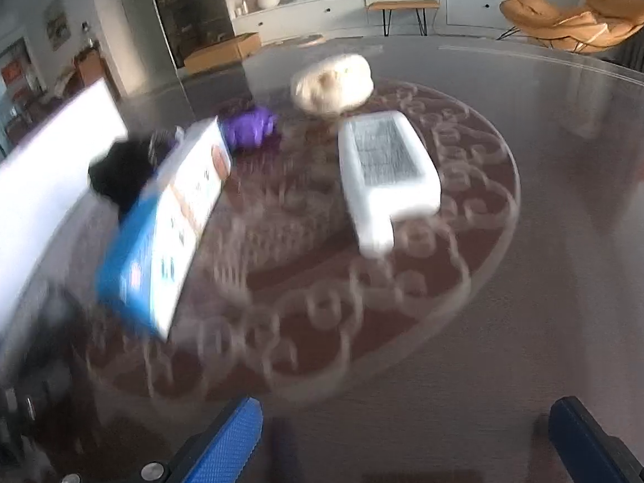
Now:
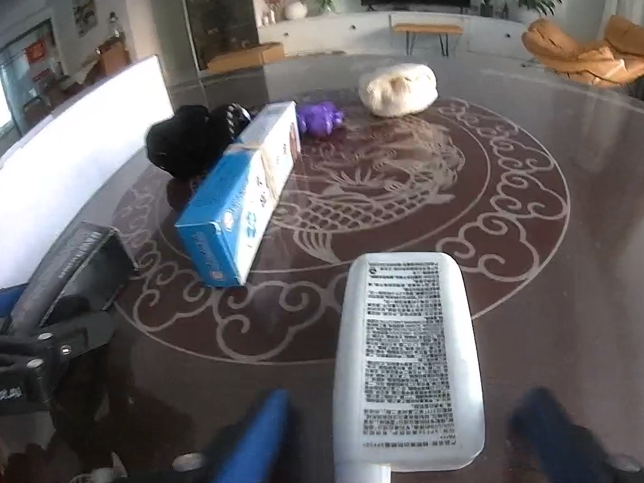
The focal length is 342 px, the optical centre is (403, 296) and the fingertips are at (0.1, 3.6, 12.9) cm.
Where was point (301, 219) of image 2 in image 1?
[222, 247]
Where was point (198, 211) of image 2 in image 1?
[110, 265]
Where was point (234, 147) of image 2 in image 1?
[151, 184]
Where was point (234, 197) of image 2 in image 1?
[142, 246]
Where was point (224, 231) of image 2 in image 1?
[131, 286]
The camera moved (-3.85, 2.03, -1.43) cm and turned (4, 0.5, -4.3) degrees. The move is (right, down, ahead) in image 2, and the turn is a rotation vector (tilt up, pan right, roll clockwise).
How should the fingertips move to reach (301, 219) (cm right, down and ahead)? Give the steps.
In image 1: (222, 247)
Lens distortion: too large to triangulate
Estimated depth: about 17.1 cm
Right of the camera: about -5.3 cm
Down from the camera: about -4.1 cm
Offset = (right, down, depth) - fingertips = (-5.3, -4.1, 17.1) - (0.1, 3.6, 12.9) = (-5.4, -7.7, 4.2) cm
Between the fingers? no
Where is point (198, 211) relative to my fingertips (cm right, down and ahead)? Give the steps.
In image 1: (110, 265)
Lens distortion: too large to triangulate
Estimated depth: about 11.9 cm
Right of the camera: about -8.4 cm
Down from the camera: about -3.5 cm
Offset = (right, down, depth) - fingertips = (-8.4, -3.5, 11.9) - (0.1, 3.6, 12.9) = (-8.5, -7.1, -1.0) cm
Between the fingers? no
